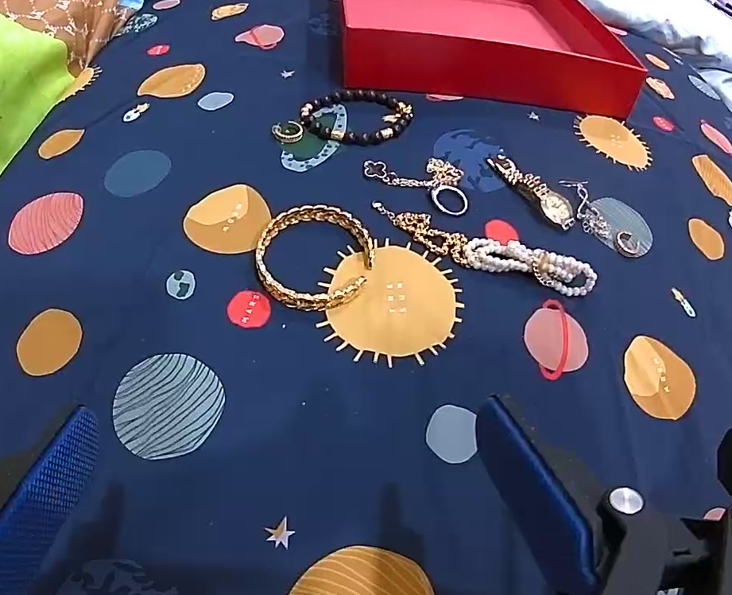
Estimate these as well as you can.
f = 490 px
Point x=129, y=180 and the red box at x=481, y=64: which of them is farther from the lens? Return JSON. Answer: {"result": "red box at x=481, y=64"}
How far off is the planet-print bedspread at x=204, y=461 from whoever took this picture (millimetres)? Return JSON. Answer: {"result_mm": 170}
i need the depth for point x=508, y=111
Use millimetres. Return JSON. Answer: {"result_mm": 326}
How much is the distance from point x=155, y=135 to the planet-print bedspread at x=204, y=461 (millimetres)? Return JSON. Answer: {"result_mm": 210}
